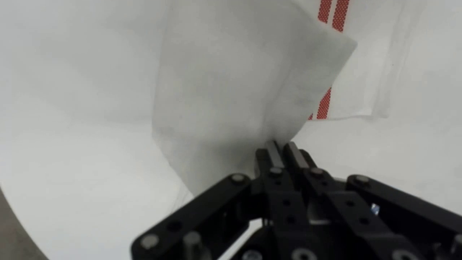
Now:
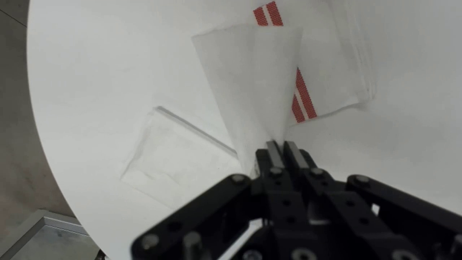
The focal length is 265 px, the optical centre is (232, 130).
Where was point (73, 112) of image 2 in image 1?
[77, 194]
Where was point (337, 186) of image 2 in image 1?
on the gripper
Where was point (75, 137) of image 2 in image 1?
[87, 222]
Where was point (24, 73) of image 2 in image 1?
out of view
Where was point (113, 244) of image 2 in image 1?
out of view
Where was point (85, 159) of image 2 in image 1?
[105, 242]
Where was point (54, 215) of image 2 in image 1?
out of view
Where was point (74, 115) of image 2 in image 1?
[79, 197]
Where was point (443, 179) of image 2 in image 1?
out of view
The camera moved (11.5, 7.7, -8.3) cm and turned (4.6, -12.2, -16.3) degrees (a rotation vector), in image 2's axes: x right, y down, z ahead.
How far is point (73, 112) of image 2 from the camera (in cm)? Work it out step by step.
Match in image 1: (77, 194)
Lens distortion: small
Corrected for the turn = (77, 194) rotated by (-4.6, 12.2, 16.3) degrees = (130, 174)
Disparity in y = 174 - 112 = 62 px
Pixels from centre = 174 - 130 = 44 px
Depth = (focal length * move down - pixels from centre * move ahead) / disparity = (265 * 7.7 - 44 * (-8.3)) / 62 = (2040.5 - (-365.2)) / 62 = 2405.7 / 62 = 38.8 cm
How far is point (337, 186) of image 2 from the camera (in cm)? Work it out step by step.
Match in image 1: it moves with the camera, so can't triangulate
Estimated depth ~ 11.7 cm
